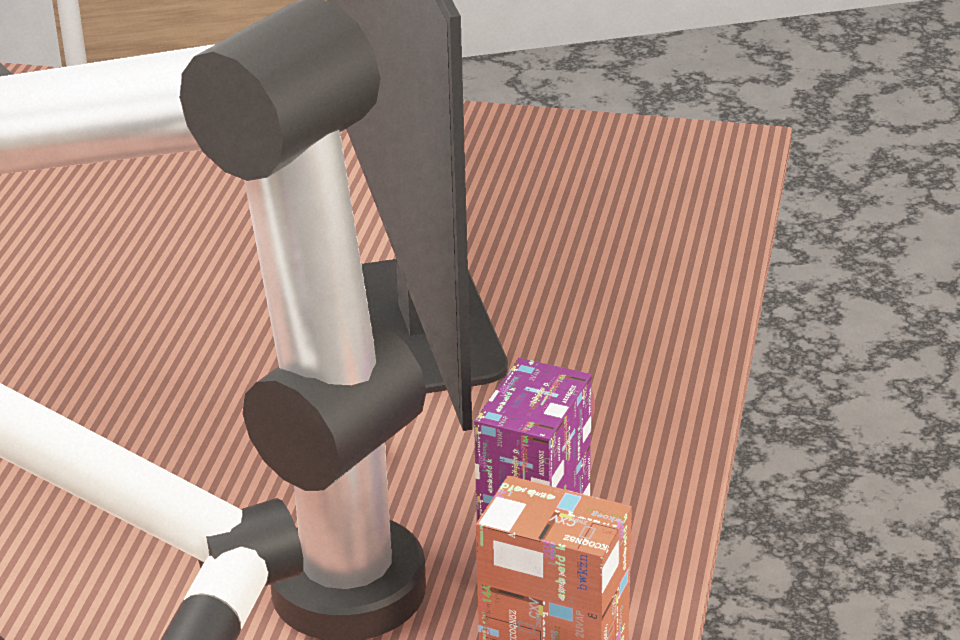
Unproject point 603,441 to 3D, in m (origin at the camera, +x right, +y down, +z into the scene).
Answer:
(0.108, 0.106, 1.832)

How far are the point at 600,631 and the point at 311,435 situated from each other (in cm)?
25.2

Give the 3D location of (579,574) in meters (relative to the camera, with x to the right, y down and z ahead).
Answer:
(0.070, 0.179, 1.474)

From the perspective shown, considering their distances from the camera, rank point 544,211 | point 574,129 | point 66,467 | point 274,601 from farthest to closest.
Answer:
1. point 574,129
2. point 544,211
3. point 274,601
4. point 66,467

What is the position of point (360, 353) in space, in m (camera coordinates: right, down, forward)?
(-0.087, 0.024, 1.522)

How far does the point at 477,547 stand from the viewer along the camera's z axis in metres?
1.500

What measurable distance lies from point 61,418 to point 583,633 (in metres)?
0.400

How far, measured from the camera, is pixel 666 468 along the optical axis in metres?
1.798

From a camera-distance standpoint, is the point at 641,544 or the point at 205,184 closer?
the point at 641,544

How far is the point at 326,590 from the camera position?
5.327 feet

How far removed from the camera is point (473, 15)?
164.48 inches

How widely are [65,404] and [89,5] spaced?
103.6 cm

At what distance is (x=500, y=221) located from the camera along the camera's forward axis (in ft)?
7.028

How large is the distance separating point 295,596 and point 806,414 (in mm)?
1711

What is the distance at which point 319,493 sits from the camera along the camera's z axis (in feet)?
5.167

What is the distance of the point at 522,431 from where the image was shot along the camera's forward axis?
5.130 ft

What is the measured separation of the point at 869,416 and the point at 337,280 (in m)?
1.856

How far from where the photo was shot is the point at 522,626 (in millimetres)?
1524

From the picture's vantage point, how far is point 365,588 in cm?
162.5

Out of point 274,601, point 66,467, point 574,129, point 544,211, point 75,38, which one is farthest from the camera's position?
point 75,38

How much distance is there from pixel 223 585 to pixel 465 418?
0.315 metres

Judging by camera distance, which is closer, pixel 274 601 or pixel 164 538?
pixel 164 538
